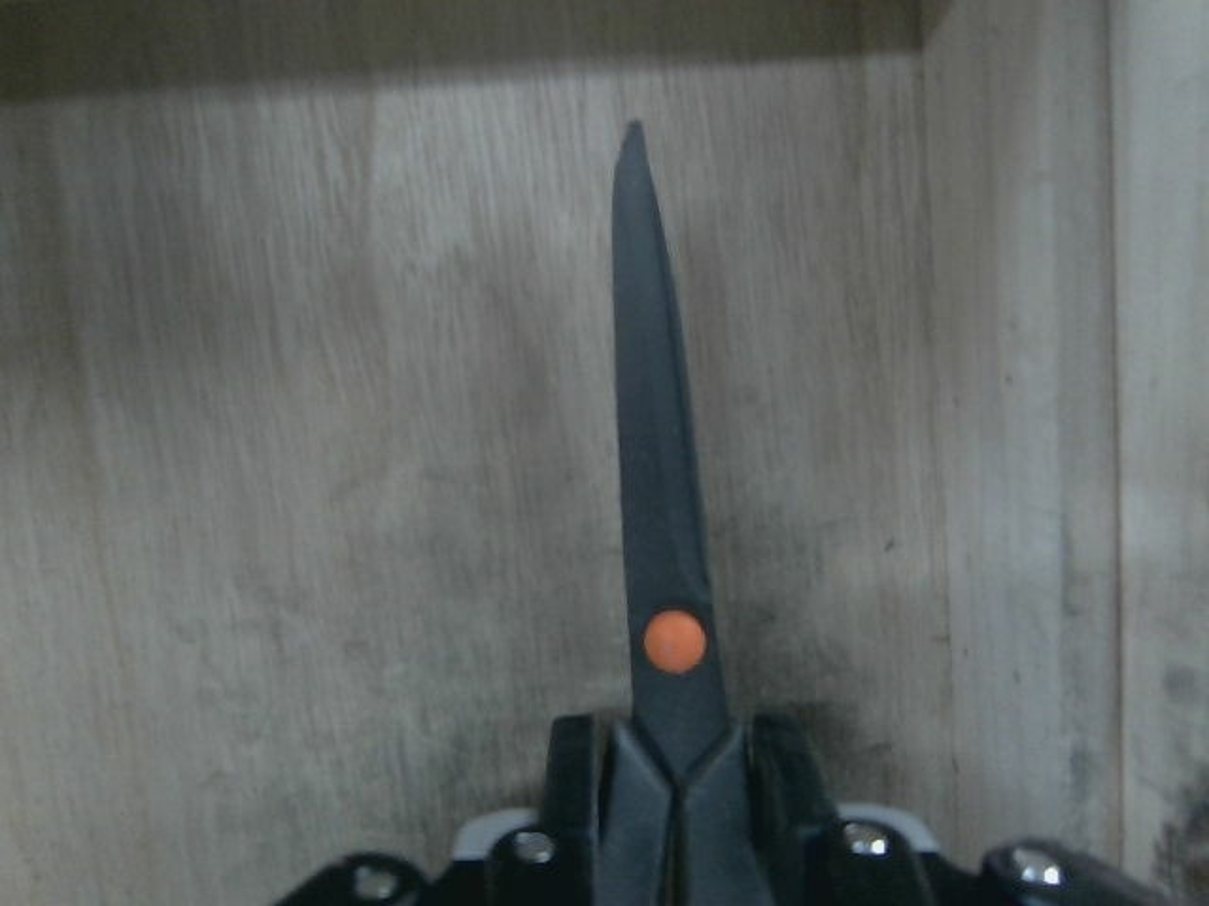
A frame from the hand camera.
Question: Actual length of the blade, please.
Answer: 10.0 cm

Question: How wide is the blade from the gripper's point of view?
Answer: 1.2 cm

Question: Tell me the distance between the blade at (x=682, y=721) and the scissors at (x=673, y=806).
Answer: 1.4 cm

